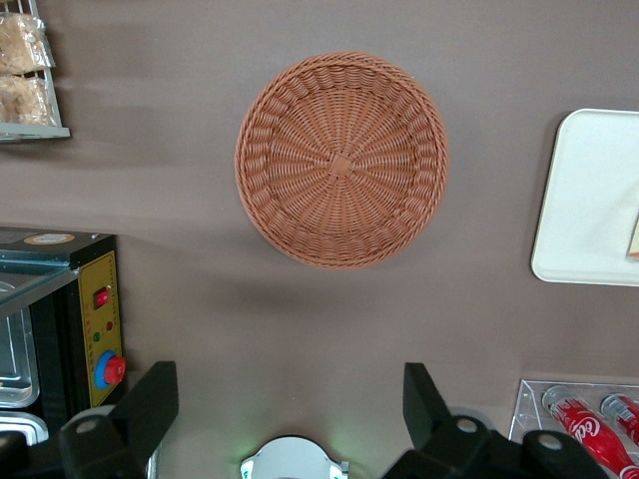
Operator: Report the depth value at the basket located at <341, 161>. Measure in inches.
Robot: I'd say 22.5in.
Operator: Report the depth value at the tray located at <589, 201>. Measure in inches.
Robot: I'd say 23.5in.
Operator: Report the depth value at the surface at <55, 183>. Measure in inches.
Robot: I'd say 23.5in.
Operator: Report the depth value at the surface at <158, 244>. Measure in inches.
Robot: I'd say 24.5in.
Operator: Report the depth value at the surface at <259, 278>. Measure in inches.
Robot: I'd say 25.0in.
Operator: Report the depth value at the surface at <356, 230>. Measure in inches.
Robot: I'd say 23.5in.
